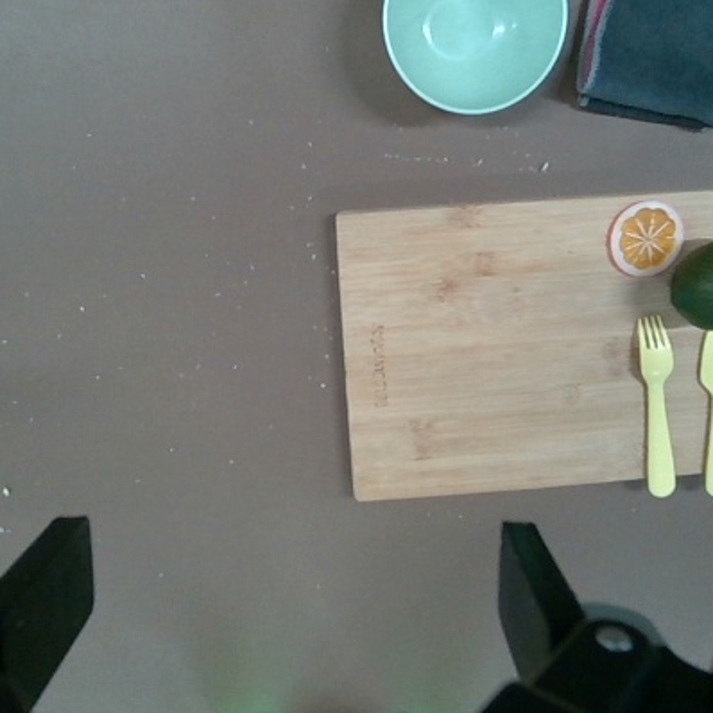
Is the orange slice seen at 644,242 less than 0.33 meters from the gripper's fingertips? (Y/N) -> N
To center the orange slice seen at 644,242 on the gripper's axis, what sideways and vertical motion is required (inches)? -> The alignment correction needed for the orange slice seen at 644,242 in the tool frame is 9.3 inches right and 2.0 inches up.
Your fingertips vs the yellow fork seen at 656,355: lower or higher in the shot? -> The fingertips are lower in the shot.
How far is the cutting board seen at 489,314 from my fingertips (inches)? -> Measured at the fingertips, my distance to the cutting board seen at 489,314 is 15.2 inches.
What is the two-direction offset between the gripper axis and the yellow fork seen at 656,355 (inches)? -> The alignment correction needed for the yellow fork seen at 656,355 in the end effector's frame is 9.9 inches right and 1.4 inches down.
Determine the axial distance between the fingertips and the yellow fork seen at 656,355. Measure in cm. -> The remaining forward travel before the fingers are even with the yellow fork seen at 656,355 is 36.4 centimeters.
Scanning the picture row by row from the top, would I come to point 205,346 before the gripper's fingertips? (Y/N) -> Y.
